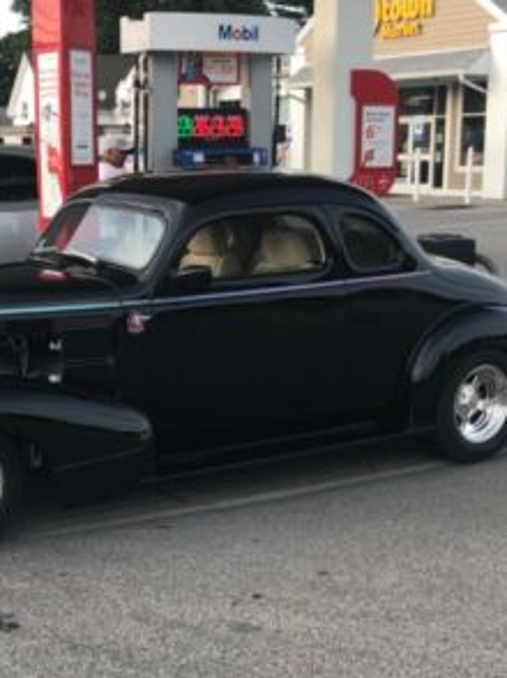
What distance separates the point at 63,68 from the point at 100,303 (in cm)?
476

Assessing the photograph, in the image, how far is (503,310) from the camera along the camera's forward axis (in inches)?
285

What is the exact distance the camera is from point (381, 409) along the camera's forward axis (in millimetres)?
6869

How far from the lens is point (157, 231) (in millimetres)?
6242

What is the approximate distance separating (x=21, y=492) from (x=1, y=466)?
0.18 m

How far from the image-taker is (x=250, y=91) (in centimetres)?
1200

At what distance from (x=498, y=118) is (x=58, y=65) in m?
22.2

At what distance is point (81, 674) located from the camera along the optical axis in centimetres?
420

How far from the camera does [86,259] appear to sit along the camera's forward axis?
654 cm

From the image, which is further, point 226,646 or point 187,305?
point 187,305

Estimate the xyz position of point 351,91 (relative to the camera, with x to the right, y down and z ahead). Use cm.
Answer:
(93, -238, 1210)

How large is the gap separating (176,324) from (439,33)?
28.4m

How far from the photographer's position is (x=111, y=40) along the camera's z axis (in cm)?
5771

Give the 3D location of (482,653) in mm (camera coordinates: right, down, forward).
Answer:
(836, 1147, 4421)

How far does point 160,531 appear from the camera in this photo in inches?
232

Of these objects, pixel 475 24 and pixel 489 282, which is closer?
pixel 489 282

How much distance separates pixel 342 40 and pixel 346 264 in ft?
20.0

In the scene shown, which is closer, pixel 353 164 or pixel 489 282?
pixel 489 282

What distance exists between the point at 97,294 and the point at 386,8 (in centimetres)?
3037

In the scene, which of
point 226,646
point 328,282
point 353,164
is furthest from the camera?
point 353,164

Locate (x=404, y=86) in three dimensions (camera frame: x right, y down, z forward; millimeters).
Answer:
(4016, -6725, 33730)

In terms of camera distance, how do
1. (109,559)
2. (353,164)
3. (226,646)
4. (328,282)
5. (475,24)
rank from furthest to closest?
(475,24), (353,164), (328,282), (109,559), (226,646)

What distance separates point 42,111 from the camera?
1044 centimetres
